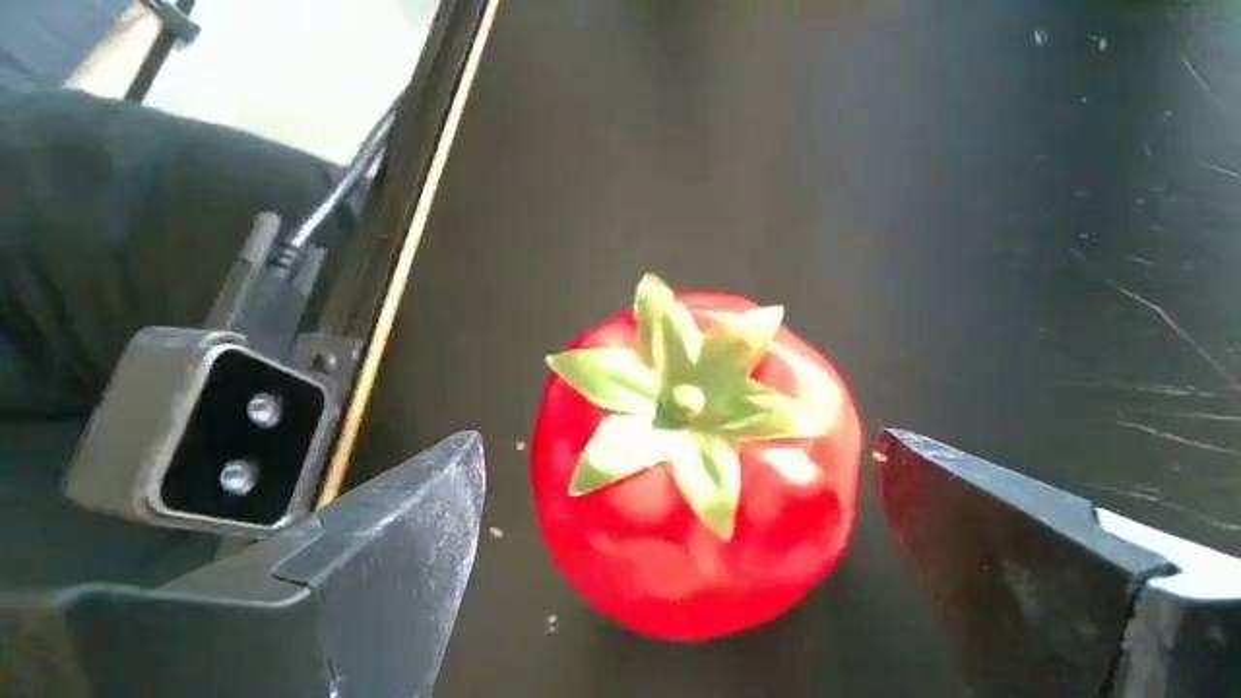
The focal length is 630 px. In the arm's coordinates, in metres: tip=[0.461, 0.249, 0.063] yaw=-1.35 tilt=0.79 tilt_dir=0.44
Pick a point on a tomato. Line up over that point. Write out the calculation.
Tomato: pixel (700, 466)
Where the gripper would land: (694, 457)
Gap right in the image ≈ 0.002 m
Gap up in the image ≈ -0.002 m
Image right, in the arm's axes = (cos(yaw), sin(yaw)) = (cos(-1.35), sin(-1.35)) = (0.219, -0.976)
Image up, in the arm's axes = (-sin(yaw), cos(yaw)) = (0.976, 0.219)
Move = gap right * image right + gap up * image up = 0.002 * (0.219, -0.976) + (-0.002) * (0.976, 0.219) = (-0.002, -0.002) m
Goal = tip + move = (0.461, 0.249) + (-0.002, -0.002) = (0.459, 0.247) m
Distance to move = sqrt((-0.002)^2 + (-0.002)^2) = 0.003 m
Lined up to begin with (within 0.02 m)? 0.003 < 0.02, so yes
